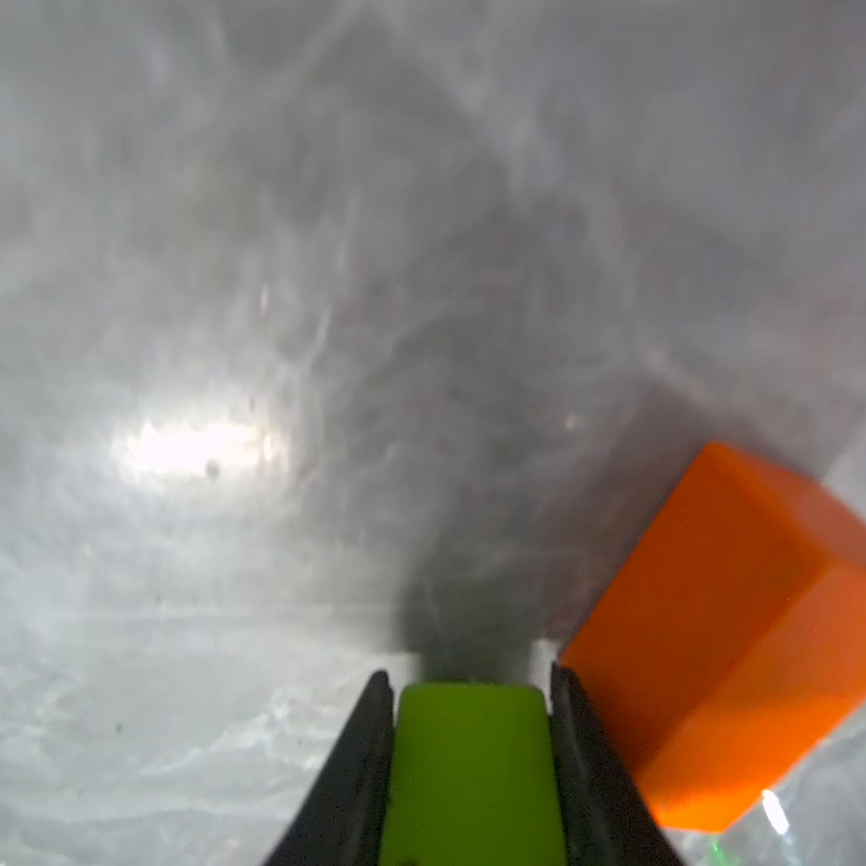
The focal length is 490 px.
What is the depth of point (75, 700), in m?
0.103
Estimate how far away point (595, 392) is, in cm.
8.2
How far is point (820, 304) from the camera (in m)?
0.079
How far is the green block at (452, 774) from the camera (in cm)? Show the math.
True size ≈ 2.5 cm
Edges: (390, 774), (554, 774)
Apparent size = 554 - 390 = 164 px
Distance = focal length × true size / apparent size = 490 × 2.5 / 164 = 7.5 cm
